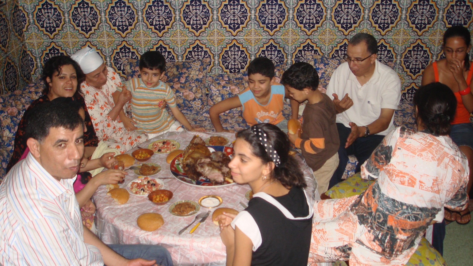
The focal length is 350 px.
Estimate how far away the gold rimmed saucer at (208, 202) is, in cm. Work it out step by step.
Opposite edges: (198, 203), (222, 199)
True size ≈ 16.7 cm
Size in pixels = √((222 − 198)² + (203 − 199)²) = 24 px
Distance from the camera = focal length × true size ÷ size in pixels = 350 × 16.7 ÷ 24 = 243.5 cm
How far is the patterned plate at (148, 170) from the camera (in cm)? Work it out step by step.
Opposite edges: (132, 169), (161, 168)
True size ≈ 22.8 cm
Size in pixels = √((161 − 132)² + (169 − 168)²) = 29 px
Distance from the camera = focal length × true size ÷ size in pixels = 350 × 22.8 ÷ 29 = 275.2 cm
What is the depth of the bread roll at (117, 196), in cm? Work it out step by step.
Opposite edges: (112, 189), (126, 202)
True size ≈ 13.5 cm
Size in pixels = √((126 − 112)² + (202 − 189)²) = 19 px
Distance from the camera = focal length × true size ÷ size in pixels = 350 × 13.5 ÷ 19 = 248.7 cm
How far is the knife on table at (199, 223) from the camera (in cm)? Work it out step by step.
Opposite edges: (209, 210), (190, 233)
True size ≈ 18.9 cm
Size in pixels = √((209 − 190)² + (233 − 210)²) = 30 px
Distance from the camera = focal length × true size ÷ size in pixels = 350 × 18.9 ÷ 30 = 220.5 cm
